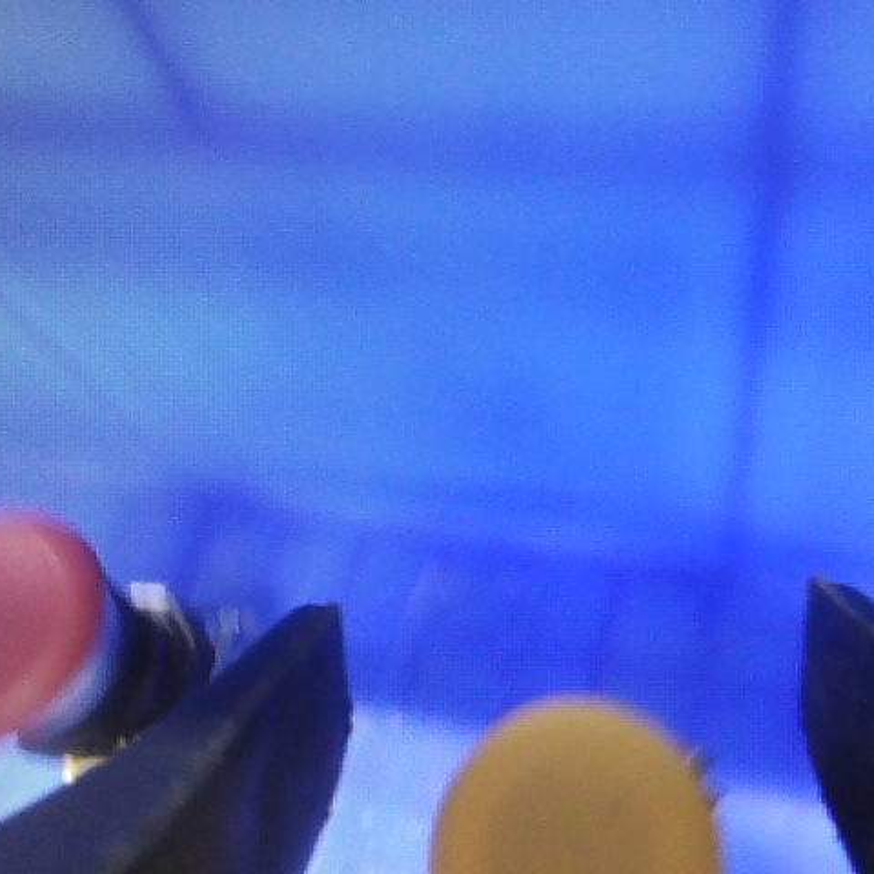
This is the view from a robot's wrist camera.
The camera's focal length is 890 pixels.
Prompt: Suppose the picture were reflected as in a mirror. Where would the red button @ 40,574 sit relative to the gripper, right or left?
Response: Right

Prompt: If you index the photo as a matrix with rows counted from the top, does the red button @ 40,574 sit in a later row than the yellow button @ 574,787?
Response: No

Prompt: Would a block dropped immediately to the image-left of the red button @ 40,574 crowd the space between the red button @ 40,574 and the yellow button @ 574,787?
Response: No

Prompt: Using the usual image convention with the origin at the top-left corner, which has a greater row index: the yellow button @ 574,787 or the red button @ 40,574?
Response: The yellow button

